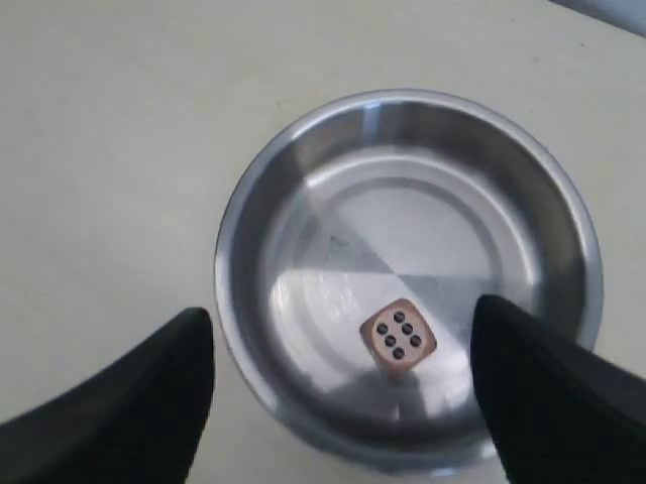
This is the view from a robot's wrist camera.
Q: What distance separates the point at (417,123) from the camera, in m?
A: 0.276 m
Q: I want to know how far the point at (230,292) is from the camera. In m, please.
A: 0.238 m
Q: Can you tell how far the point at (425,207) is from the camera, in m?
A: 0.288 m
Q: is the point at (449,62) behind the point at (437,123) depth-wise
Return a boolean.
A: true
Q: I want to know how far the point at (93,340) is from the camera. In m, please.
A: 0.279 m
